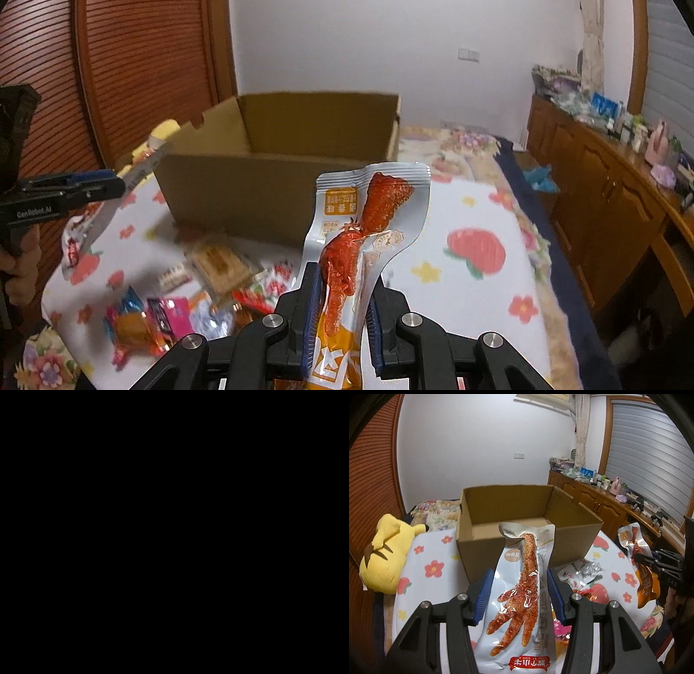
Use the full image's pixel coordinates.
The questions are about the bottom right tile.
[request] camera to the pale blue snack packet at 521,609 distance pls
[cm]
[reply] 9.1 centimeters
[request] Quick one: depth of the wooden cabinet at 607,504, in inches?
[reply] 47.6 inches
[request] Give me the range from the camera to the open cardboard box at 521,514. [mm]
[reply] 461 millimeters
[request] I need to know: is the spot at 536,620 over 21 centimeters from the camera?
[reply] no
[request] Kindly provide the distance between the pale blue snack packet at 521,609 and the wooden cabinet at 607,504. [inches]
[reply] 60.8 inches
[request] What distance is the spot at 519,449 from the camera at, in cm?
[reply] 174.7 centimeters
